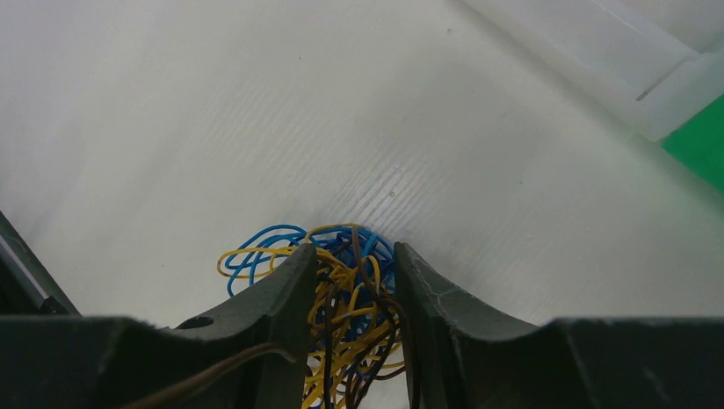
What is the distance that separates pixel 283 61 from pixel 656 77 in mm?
173

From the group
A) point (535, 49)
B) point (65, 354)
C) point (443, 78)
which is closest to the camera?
point (65, 354)

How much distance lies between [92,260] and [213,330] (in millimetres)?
231

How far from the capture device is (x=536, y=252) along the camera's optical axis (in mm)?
171

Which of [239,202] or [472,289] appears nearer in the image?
[472,289]

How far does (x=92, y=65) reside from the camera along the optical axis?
257 millimetres

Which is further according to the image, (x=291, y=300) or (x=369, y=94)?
(x=369, y=94)

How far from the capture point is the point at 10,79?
27.9cm

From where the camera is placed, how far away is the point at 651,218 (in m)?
0.160

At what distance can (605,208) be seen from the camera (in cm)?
16.5

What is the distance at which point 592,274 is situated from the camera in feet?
0.538

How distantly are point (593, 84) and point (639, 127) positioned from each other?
2.3cm

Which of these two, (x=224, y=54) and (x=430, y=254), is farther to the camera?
(x=224, y=54)

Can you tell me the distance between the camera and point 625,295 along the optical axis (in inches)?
6.30

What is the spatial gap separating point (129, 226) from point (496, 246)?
0.713 feet

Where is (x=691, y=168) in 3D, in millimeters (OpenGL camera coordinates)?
(118, 13, -136)

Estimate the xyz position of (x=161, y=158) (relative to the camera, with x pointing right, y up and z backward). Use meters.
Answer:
(-0.125, 0.029, -0.234)

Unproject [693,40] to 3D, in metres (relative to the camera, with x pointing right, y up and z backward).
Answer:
(0.140, 0.069, -0.161)

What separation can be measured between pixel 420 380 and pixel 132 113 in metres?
0.248

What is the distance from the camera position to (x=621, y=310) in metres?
0.160

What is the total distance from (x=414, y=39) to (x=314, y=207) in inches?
3.99

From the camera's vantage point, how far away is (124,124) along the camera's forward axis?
0.244m

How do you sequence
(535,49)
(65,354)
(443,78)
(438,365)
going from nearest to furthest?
(65,354) < (438,365) < (535,49) < (443,78)
